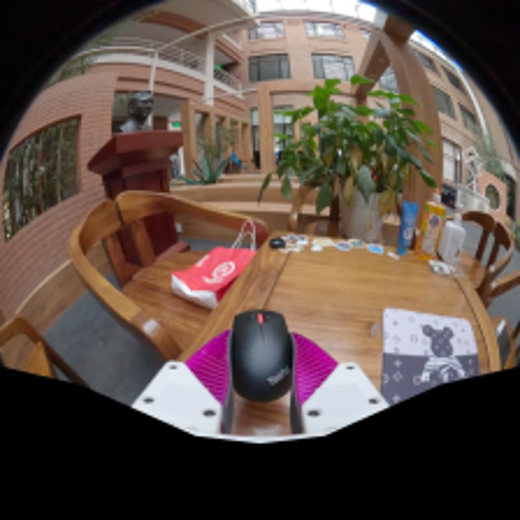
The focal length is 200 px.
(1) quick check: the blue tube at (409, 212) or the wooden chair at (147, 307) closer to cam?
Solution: the blue tube
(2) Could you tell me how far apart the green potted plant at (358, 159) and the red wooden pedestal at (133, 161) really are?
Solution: about 135.0 cm
